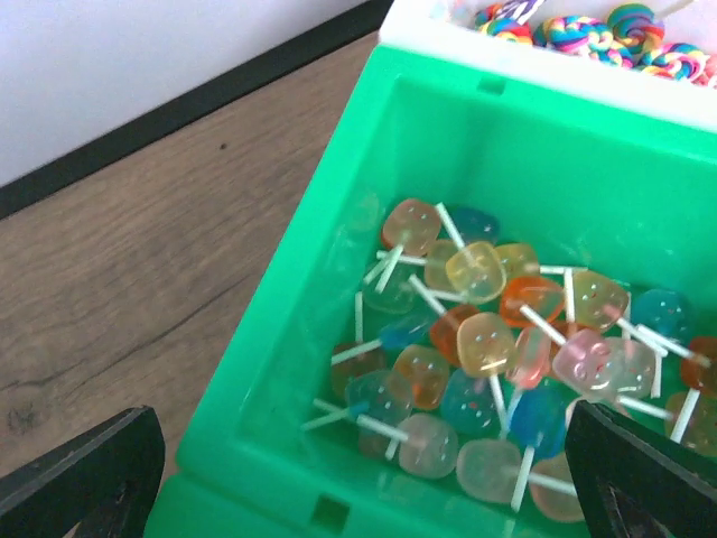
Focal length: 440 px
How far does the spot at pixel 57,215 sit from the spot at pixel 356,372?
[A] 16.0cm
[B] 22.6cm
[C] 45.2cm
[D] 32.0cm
[A] 16.0cm
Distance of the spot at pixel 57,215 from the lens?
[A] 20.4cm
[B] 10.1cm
[A] 20.4cm
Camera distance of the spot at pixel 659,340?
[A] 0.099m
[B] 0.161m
[B] 0.161m
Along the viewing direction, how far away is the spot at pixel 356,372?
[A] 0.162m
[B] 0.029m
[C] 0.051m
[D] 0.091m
[A] 0.162m
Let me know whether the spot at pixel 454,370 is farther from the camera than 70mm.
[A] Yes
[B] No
[A] Yes
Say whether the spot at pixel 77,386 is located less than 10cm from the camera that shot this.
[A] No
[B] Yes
[A] No
